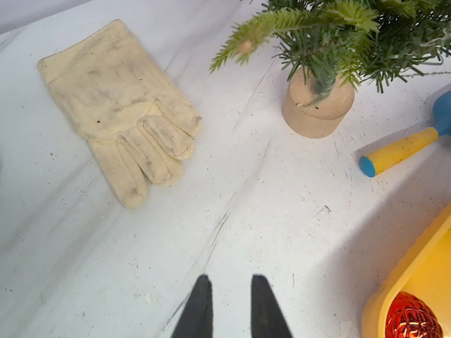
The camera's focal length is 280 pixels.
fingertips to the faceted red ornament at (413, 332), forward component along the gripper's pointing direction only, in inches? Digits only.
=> 3.2
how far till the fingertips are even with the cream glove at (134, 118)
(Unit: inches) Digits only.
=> 10.6
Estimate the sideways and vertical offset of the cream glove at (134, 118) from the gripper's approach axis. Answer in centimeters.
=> 13.0 left, 6.2 down
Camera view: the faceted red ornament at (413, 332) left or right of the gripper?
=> right
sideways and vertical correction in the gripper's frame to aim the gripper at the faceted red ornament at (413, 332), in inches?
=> 6.0 right, 6.6 down
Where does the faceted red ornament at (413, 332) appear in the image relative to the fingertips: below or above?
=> below
